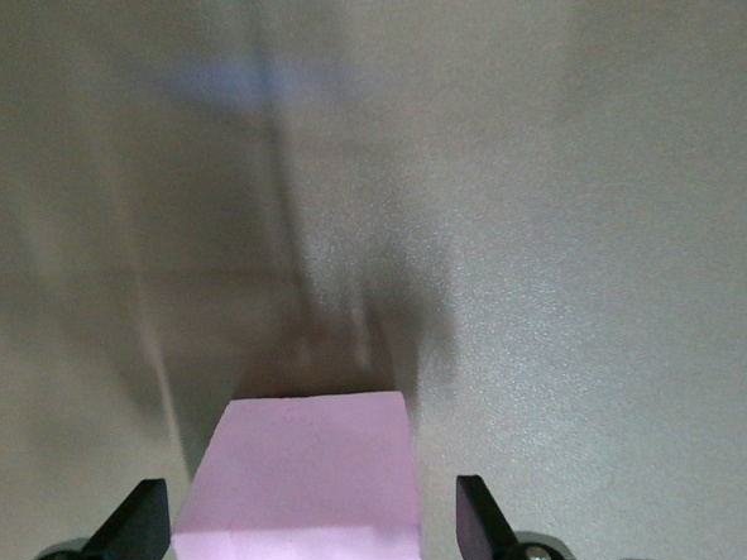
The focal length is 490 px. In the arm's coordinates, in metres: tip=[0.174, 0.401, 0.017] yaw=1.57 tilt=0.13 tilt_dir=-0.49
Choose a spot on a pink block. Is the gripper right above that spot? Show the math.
Pink block: pixel (305, 506)
Going straight down, the gripper lands at: (313, 483)
Gap right in the picture: about 0.003 m
Gap up in the picture: about 0.015 m, after correcting for the viewing angle (in raw pixels, the point is below the landing spot)
Picture right, in the arm's axes = (cos(yaw), sin(yaw)) = (cos(1.57), sin(1.57)) = (0.001, 1.000)
Picture up, in the arm's axes = (-sin(yaw), cos(yaw)) = (-1.000, 0.001)
Move = gap right * picture right + gap up * picture up = 0.003 * (0.001, 1.000) + 0.015 * (-1.000, 0.001) = (-0.015, 0.003) m
New position = tip + move = (0.174, 0.401) + (-0.015, 0.003) = (0.159, 0.404) m
Length of the move = sqrt((-0.015)^2 + 0.003^2) = 0.015 m
Lined up (within 0.02 m)? 0.015 < 0.02, so yes
